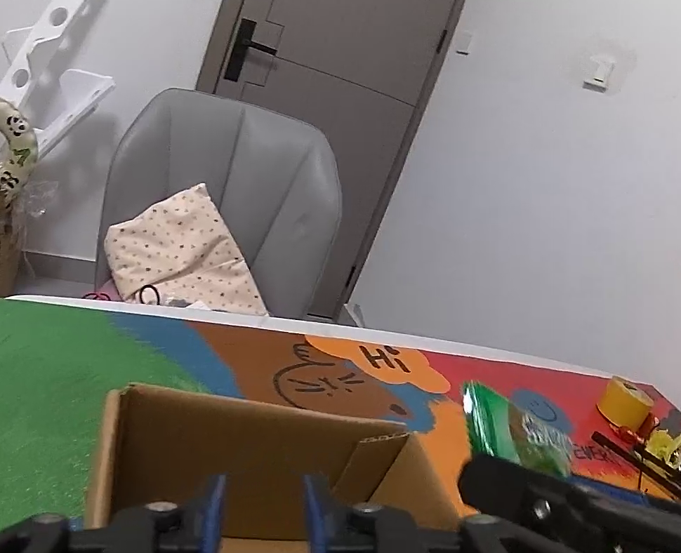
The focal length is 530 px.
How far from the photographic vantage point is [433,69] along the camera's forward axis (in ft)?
6.627

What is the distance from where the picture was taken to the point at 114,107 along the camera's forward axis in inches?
64.92

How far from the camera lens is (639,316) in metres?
1.090

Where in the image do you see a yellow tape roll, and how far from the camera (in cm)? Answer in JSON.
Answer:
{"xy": [624, 401], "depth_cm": 66.1}

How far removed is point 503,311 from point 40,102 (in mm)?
1634

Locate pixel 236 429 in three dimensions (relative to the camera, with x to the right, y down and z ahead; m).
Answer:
(-0.050, 0.073, 0.240)

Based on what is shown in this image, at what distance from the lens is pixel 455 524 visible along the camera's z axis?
0.219m

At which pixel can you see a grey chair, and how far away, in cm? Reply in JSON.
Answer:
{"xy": [231, 201], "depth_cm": 107.8}

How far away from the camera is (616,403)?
66.9cm

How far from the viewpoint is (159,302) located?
0.909 metres

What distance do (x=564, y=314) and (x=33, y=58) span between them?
1728mm

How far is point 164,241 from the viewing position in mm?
950

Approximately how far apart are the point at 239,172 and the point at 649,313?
0.967m

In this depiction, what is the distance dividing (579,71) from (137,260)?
1.315 metres

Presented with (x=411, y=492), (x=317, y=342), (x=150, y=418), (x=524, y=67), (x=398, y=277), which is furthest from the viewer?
(x=398, y=277)

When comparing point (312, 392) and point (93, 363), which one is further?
point (312, 392)

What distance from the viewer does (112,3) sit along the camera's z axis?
4.888ft

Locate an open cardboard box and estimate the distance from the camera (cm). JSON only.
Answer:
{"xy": [245, 446], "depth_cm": 24.6}

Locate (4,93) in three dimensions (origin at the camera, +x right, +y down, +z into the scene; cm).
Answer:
(-103.7, -64.1, 136.5)

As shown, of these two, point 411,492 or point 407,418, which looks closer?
point 411,492
